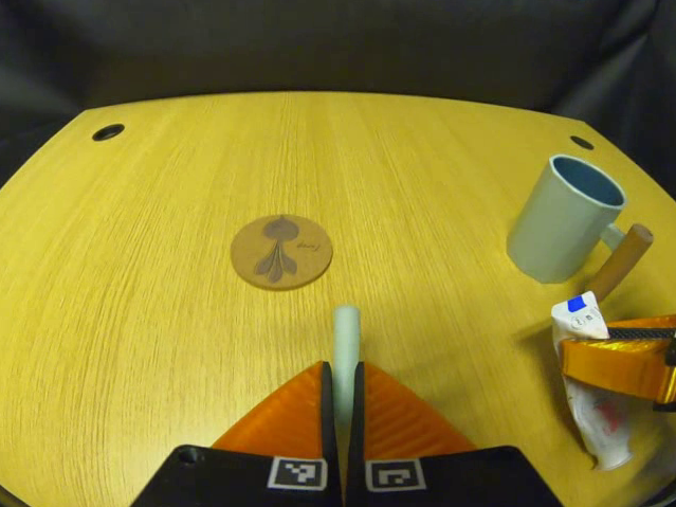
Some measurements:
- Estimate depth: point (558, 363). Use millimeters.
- 206 millimeters
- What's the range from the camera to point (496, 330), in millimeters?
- 228 millimeters
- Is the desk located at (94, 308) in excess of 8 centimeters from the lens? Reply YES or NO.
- YES
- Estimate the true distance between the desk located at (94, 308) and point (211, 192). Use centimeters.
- 16.8 centimeters
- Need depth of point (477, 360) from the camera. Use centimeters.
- 20.8 centimeters
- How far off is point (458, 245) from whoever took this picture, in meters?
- 0.291 meters
